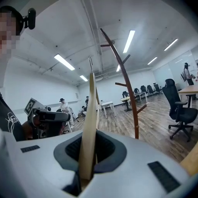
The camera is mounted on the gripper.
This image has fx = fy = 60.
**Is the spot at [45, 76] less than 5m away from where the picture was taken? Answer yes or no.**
yes

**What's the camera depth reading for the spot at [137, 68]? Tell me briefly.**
Relative to the camera, the spot at [137, 68] sits at a depth of 4.54m.

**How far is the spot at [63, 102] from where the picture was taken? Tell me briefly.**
The spot at [63, 102] sits 2.68m from the camera.

